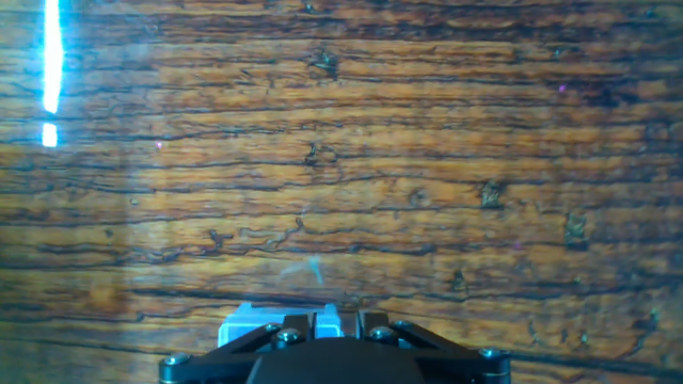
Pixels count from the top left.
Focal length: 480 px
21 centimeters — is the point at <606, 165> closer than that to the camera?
no
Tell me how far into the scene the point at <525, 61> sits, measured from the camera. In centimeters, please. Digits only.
40.9
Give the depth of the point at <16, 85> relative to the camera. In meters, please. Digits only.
0.396
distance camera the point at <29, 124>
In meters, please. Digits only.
0.396
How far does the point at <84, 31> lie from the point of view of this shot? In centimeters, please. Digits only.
39.7
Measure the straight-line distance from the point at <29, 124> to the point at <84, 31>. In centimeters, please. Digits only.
8.9
